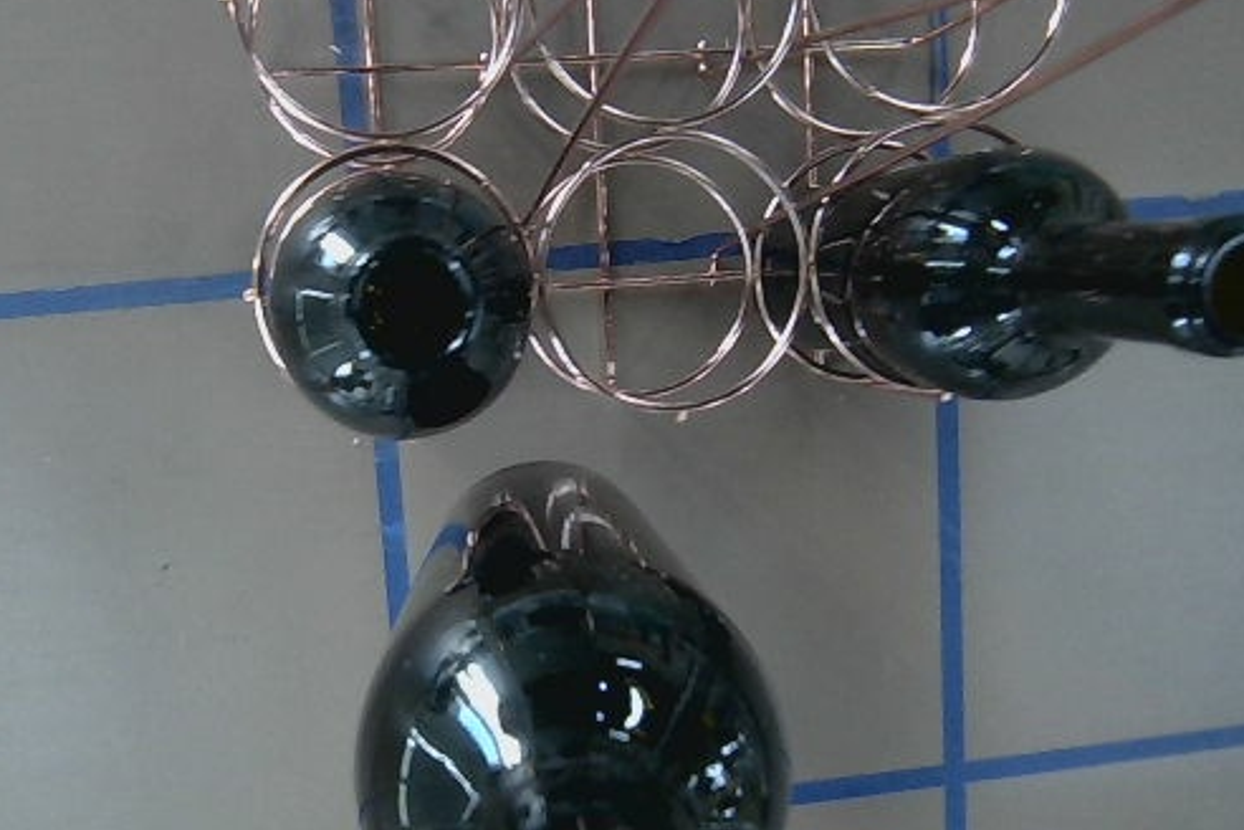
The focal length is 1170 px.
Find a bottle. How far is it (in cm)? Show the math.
Pixel: (982, 277)
Edges: (1039, 153), (1082, 369)
Size in the image = √((1082 - 1039)² + (369 - 153)²) = 220 px
Physical size ≈ 5.9 cm
Depth = focal length × physical size / size in the image = 1170 × 5.9 / 220 = 31.4 cm
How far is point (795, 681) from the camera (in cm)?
50.6
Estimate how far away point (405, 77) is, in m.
0.457
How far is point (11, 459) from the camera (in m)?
0.462
